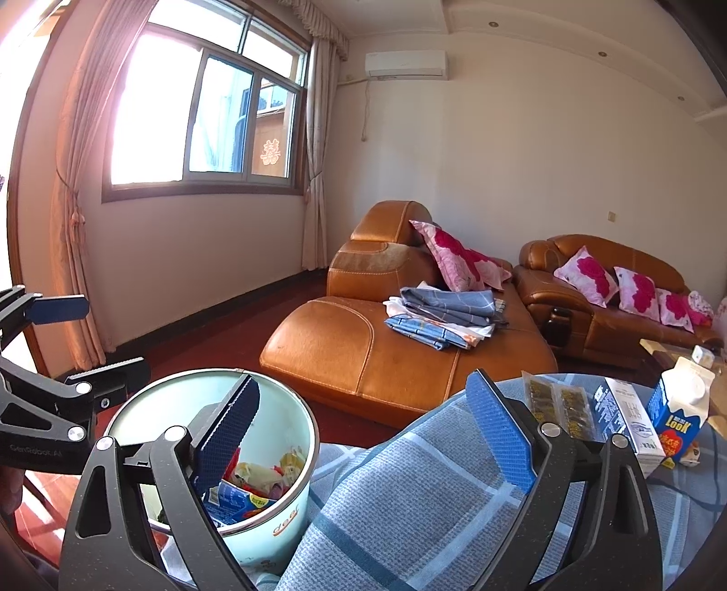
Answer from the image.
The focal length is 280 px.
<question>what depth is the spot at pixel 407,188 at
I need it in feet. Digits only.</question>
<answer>8.0</answer>
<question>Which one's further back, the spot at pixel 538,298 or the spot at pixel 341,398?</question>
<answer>spot at pixel 538,298</answer>
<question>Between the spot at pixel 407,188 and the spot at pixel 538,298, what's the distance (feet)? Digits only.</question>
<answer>5.1</answer>
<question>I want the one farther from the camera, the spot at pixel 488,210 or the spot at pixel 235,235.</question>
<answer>spot at pixel 488,210</answer>
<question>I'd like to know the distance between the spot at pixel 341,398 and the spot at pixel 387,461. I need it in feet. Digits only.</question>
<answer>2.0</answer>
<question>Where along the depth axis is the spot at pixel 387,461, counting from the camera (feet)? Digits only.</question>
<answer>0.6</answer>
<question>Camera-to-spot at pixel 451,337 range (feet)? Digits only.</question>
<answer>2.7</answer>
